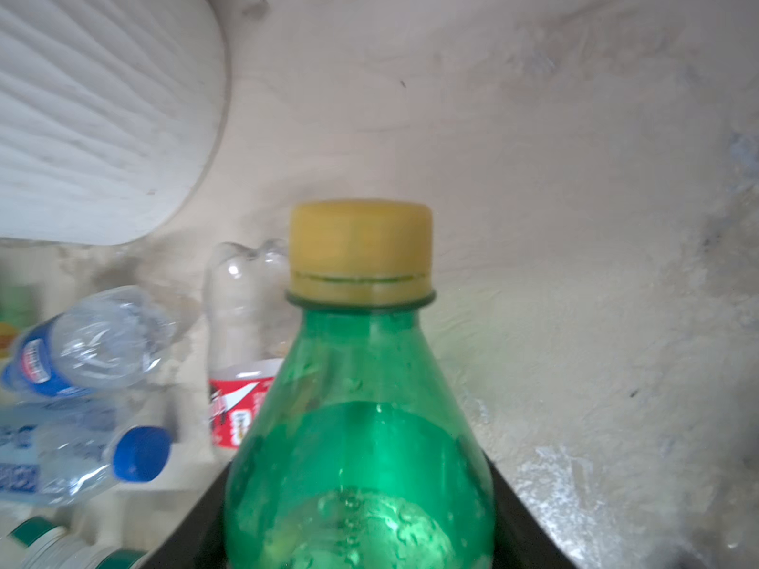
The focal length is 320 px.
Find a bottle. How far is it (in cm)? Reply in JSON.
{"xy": [95, 349], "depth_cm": 18.7}
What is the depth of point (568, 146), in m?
0.18
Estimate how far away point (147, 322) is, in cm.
20.6
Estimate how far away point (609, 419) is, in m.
0.17
